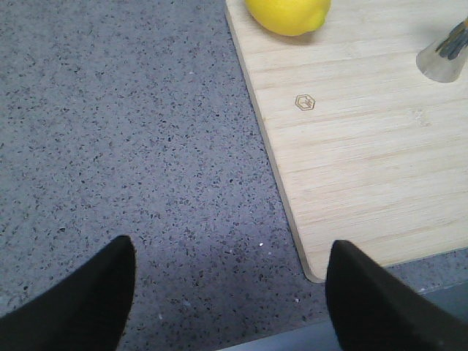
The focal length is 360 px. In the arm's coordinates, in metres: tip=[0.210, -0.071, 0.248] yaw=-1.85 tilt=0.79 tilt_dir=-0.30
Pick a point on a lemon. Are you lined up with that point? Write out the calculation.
Lemon: pixel (287, 17)
Where the gripper would land if lowered vertically: (220, 298)
Gap right in the image ≈ 0.045 m
Gap up in the image ≈ 0.212 m
Image right, in the arm's axes = (cos(yaw), sin(yaw)) = (cos(-1.85), sin(-1.85)) = (-0.276, -0.961)
Image up, in the arm's axes = (-sin(yaw), cos(yaw)) = (0.961, -0.276)
Move = gap right · image right + gap up · image up = 0.045 · (-0.276, -0.961) + 0.212 · (0.961, -0.276) = (0.191, -0.102) m
Goal = tip + move = (0.210, -0.071) + (0.191, -0.102) = (0.401, -0.173) m
Length of the move = √(0.191² + (-0.102)²) = 0.217 m
Lined up (within 0.02 m)? 0.217 ≥ 0.02, so no
